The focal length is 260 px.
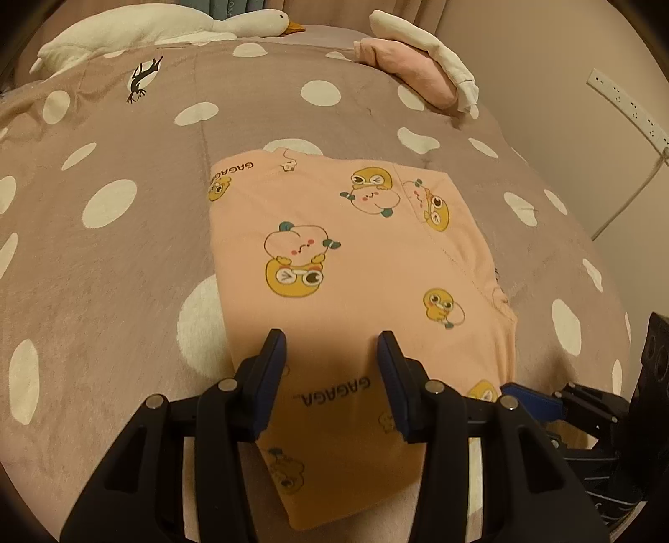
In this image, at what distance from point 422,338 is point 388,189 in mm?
114

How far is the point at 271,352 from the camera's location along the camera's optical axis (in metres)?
0.097

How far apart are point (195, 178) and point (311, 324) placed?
176mm

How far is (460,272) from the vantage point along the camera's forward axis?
0.158 meters

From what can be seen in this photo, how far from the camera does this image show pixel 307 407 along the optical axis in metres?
0.103

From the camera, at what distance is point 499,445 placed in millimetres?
50

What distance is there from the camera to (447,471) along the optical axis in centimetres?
4.3

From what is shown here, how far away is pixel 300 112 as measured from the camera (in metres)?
0.306

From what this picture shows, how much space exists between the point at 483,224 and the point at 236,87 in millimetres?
388

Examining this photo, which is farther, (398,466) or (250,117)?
(250,117)

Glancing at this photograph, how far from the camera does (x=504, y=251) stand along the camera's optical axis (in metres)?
0.225

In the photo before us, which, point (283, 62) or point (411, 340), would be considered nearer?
point (411, 340)

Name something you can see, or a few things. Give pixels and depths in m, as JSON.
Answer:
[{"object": "polka-dot bedspread", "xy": [125, 259], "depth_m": 0.141}, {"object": "peach cartoon-print shirt", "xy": [355, 267], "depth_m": 0.145}]

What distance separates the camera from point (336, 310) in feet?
0.425

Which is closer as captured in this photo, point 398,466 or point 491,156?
point 398,466

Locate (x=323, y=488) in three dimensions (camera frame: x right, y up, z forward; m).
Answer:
(-0.006, -0.099, 0.086)

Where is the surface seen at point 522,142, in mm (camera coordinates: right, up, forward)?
(705, 489, 681)

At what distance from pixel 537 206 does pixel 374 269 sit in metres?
0.370
